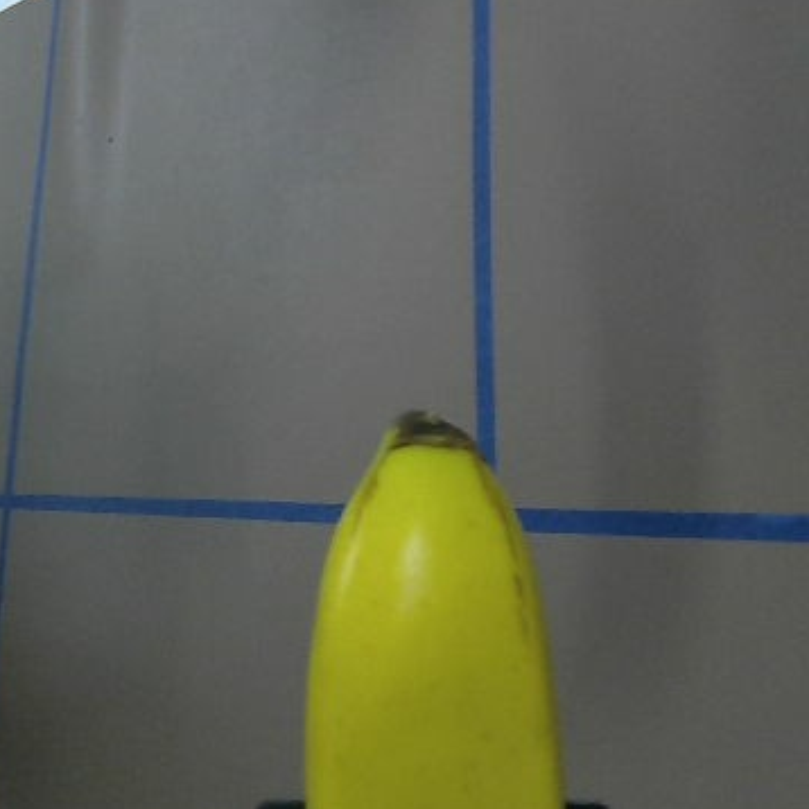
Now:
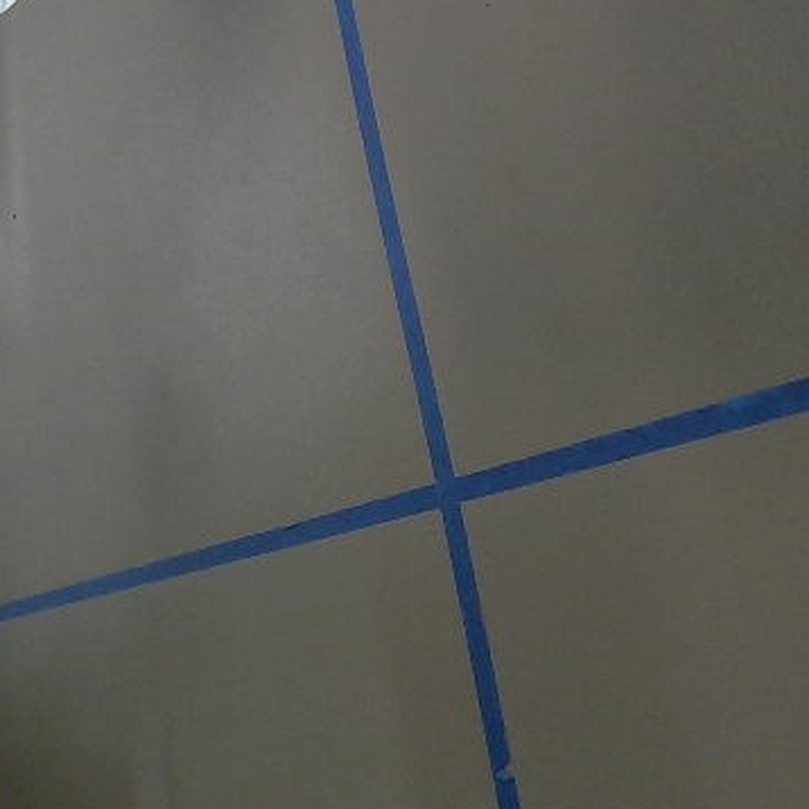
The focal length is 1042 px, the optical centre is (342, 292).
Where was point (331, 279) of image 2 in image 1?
[414, 295]
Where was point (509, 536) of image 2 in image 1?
hidden
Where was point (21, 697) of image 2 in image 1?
[38, 583]
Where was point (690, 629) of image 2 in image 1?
[676, 695]
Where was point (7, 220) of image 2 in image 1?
[103, 141]
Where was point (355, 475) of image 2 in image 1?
hidden
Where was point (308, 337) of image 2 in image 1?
[381, 342]
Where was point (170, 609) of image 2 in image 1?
[198, 545]
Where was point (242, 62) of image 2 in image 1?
[370, 66]
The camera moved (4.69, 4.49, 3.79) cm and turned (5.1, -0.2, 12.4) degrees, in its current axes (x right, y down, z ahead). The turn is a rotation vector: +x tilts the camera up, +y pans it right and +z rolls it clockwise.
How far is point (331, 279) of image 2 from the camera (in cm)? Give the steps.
Same point in image 1: (414, 295)
Lens distortion: small
Corrected for the turn = (414, 295) rotated by (-5.1, 0.2, -12.4) degrees = (427, 371)
Shift in x = 427 − 331 = 96 px
Pixels from centre = 427 − 342 = 85 px
Depth = (focal length × move right − pixels from centre × move ahead) / shift = (1042 × 4.69 − 85 × 3.79) / 96 = (4886.98 − 322.15) / 96 = 4564.83 / 96 = 47.6 cm
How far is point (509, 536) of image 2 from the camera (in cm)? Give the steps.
Same point in image 1: hidden, so can't triangulate
Depth by eye ≈ 39.5 cm
